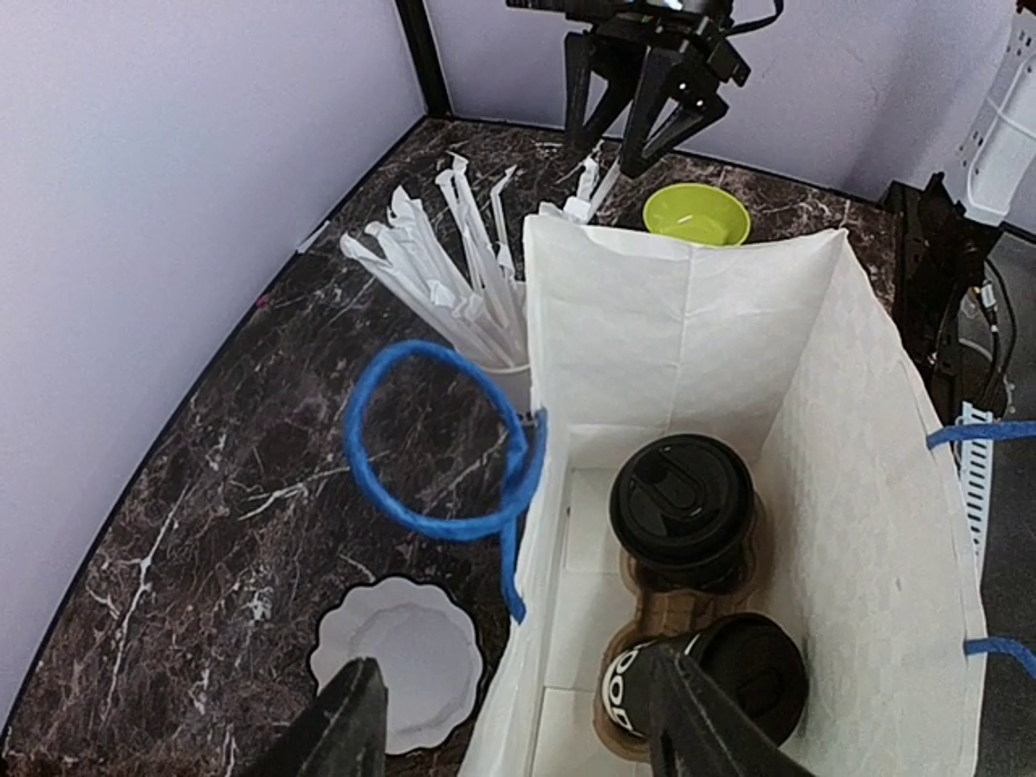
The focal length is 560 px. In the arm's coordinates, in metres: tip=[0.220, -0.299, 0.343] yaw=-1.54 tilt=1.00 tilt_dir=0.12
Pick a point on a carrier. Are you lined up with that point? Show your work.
Carrier: at (656, 609)
Where the gripper would land if it went straight down: (576, 703)
Gap right in the picture ≈ 0.060 m
Gap up in the picture ≈ 0.061 m
Picture right, in the arm's axes = (cos(yaw), sin(yaw)) = (cos(-1.54), sin(-1.54)) = (0.031, -1.000)
Picture up, in the arm's axes = (-sin(yaw), cos(yaw)) = (1.000, 0.031)
Move = gap right × picture right + gap up × picture up = 0.060 × (0.031, -1.000) + 0.061 × (1.000, 0.031) = (0.063, -0.058) m
New position = tip + move = (0.220, -0.299) + (0.063, -0.058) = (0.283, -0.357) m
Distance to move = √(0.063² + (-0.058)²) = 0.086 m
Lined up (within 0.02 m)? 0.086 ≥ 0.02, so no
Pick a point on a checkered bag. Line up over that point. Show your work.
Checkered bag: at (713, 306)
Where the gripper would land if it went straight down: (576, 703)
Gap right in the picture ≈ 0.084 m
Gap up in the picture ≈ 0.164 m
Picture right, in the arm's axes = (cos(yaw), sin(yaw)) = (cos(-1.54), sin(-1.54)) = (0.031, -1.000)
Picture up, in the arm's axes = (-sin(yaw), cos(yaw)) = (1.000, 0.031)
Move = gap right × picture right + gap up × picture up = 0.084 × (0.031, -1.000) + 0.164 × (1.000, 0.031) = (0.167, -0.079) m
New position = tip + move = (0.220, -0.299) + (0.167, -0.079) = (0.387, -0.378) m
Distance to move = √(0.167² + (-0.079)²) = 0.185 m
Lined up before the move (within 0.02 m)? 0.185 ≥ 0.02, so no
